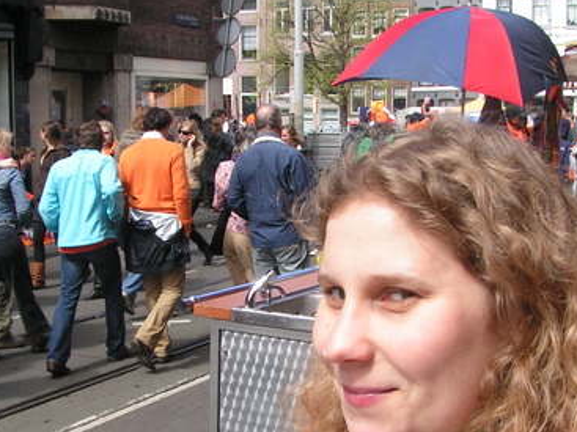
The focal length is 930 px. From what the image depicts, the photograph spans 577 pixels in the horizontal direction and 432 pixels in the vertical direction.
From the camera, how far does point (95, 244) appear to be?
7095 mm

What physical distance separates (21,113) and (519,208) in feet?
53.1

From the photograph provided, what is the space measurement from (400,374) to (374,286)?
0.13 m

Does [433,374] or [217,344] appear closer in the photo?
[433,374]

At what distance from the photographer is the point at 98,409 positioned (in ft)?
20.4

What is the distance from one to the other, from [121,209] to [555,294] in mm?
6046

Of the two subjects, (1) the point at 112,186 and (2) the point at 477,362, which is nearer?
(2) the point at 477,362

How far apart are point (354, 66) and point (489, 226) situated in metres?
5.05

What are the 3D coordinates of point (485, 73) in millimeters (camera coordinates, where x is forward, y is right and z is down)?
(6029, 1260, -916)

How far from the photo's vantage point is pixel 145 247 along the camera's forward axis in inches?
291

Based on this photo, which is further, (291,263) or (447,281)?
(291,263)

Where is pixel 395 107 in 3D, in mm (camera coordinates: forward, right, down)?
(60297, 6884, -6977)

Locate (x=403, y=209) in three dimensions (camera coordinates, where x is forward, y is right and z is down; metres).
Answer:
(1.37, 0.17, -0.01)

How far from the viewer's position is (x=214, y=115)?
15.5 meters

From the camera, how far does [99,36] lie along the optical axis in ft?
61.1

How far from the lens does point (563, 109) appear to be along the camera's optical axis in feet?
27.8

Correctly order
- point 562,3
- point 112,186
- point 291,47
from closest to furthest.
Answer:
point 112,186
point 291,47
point 562,3

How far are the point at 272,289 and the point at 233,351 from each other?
0.38 meters

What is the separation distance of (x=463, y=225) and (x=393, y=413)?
0.29 m

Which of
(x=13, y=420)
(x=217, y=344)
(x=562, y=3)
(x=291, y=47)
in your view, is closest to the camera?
(x=217, y=344)

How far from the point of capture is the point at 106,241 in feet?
23.5

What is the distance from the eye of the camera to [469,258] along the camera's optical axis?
4.38 ft

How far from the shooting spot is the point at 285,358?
2.72 meters
